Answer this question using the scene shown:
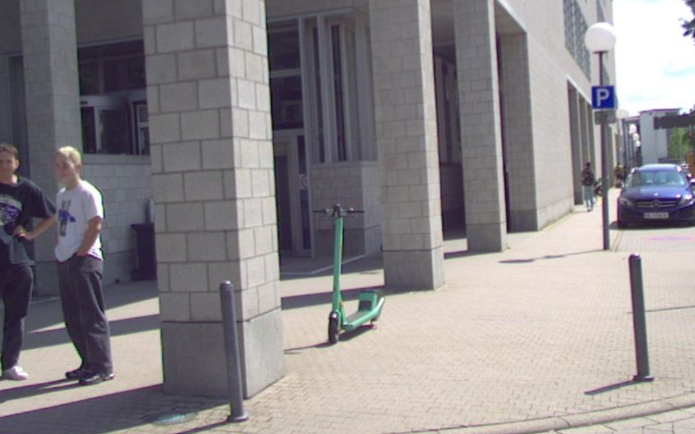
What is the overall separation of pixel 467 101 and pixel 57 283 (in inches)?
425

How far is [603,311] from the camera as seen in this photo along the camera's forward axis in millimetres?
8825

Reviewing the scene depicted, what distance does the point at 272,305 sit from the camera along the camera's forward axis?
6.16m

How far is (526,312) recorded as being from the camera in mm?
8831

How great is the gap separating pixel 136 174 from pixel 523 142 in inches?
405

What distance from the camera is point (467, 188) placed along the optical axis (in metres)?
16.1

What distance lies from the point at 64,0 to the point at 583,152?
32585mm

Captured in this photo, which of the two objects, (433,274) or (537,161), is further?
(537,161)

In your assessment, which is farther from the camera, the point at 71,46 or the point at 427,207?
the point at 71,46

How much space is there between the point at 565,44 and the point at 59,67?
79.5ft

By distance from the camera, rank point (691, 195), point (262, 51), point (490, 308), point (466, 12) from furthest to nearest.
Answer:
point (691, 195) → point (466, 12) → point (490, 308) → point (262, 51)

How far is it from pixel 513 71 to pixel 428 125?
10.9 metres

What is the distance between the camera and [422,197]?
1084 cm

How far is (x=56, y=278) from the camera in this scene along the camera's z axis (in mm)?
6460

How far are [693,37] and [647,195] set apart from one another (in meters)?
44.8

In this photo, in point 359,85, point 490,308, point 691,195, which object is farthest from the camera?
point 691,195

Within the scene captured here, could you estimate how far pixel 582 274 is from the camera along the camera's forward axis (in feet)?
39.7

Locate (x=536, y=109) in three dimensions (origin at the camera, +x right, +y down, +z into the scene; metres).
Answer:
(4.87, -2.69, 22.42)

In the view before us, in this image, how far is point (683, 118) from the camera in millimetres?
71408

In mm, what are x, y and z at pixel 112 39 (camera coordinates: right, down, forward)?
(-5029, -3688, 18406)

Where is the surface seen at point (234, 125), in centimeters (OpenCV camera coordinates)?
(-75, -60, 575)

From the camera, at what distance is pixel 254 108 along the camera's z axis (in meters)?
6.05

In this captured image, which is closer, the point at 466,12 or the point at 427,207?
the point at 427,207
